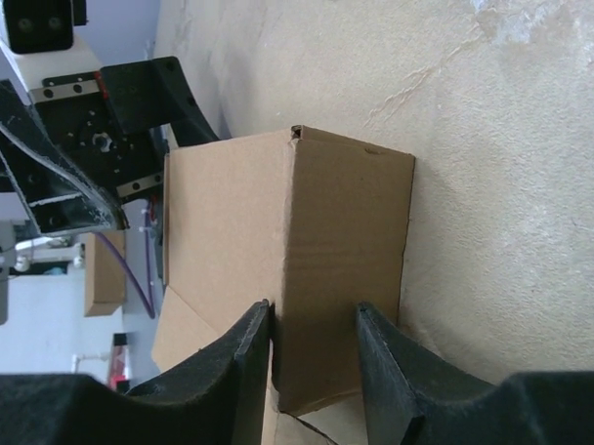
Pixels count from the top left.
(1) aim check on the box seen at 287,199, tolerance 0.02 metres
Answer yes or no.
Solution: no
